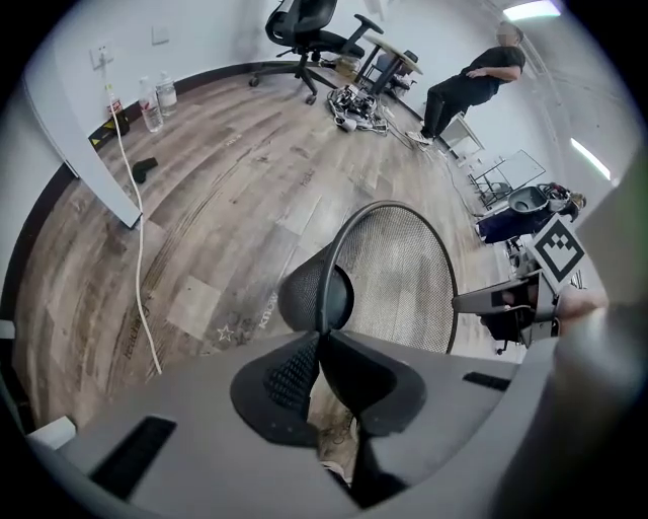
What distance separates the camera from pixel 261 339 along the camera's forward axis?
0.991ft

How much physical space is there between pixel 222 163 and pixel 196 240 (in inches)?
10.58

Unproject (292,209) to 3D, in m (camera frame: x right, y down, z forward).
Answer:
(-0.088, -0.143, 0.433)

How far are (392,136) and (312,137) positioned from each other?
938 millimetres

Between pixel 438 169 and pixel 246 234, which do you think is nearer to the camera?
pixel 246 234

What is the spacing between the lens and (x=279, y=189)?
0.437 m

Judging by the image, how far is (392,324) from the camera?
0.447 m

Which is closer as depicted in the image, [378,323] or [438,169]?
[378,323]

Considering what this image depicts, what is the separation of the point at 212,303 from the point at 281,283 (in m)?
0.167

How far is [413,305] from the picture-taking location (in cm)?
51.2

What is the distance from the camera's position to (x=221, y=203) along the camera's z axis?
35.3 cm

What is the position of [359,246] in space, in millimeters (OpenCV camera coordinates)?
(125, -35, 489)

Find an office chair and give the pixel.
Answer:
[305,24]

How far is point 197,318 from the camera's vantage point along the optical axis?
261 millimetres

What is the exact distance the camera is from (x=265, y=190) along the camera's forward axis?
0.417 meters

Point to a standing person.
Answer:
(477, 81)

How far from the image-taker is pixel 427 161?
123.0 cm

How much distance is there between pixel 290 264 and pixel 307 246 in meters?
0.070

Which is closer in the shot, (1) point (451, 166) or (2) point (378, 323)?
(2) point (378, 323)
